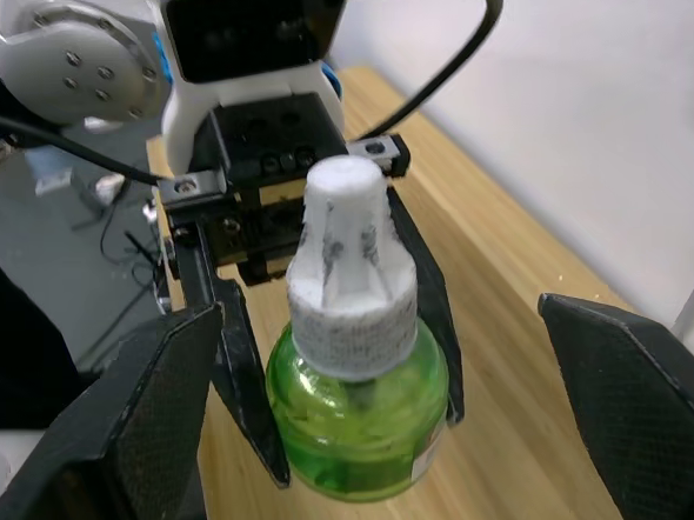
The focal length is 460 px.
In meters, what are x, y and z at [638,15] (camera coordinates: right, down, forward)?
(0.173, -0.145, 0.271)

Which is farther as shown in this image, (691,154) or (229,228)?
(691,154)

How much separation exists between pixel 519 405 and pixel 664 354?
222 mm

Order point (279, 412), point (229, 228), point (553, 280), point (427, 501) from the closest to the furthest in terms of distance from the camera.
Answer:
point (279, 412) < point (229, 228) < point (427, 501) < point (553, 280)

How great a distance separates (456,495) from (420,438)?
17.1 cm

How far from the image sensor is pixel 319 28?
124 millimetres

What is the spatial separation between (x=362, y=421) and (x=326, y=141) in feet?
0.27

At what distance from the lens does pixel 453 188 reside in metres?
0.41

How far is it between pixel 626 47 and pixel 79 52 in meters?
0.31

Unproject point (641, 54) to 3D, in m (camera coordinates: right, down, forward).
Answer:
(0.180, -0.126, 0.279)

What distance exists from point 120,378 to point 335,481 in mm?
61

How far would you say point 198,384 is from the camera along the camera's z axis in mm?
82

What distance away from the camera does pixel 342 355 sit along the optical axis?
9.3 cm

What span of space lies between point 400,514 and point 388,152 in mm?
200

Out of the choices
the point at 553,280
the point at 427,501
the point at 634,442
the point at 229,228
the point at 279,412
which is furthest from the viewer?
the point at 553,280

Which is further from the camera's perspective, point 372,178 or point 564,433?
point 564,433

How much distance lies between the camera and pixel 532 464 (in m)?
0.25

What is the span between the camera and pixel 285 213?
0.482 ft

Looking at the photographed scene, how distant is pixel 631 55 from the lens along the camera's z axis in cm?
28.6

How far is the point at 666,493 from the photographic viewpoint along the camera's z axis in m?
0.06

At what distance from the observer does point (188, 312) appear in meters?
0.09

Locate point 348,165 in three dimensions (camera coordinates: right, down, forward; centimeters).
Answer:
(0.0, -1.7, 8.4)

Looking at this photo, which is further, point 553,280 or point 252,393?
point 553,280
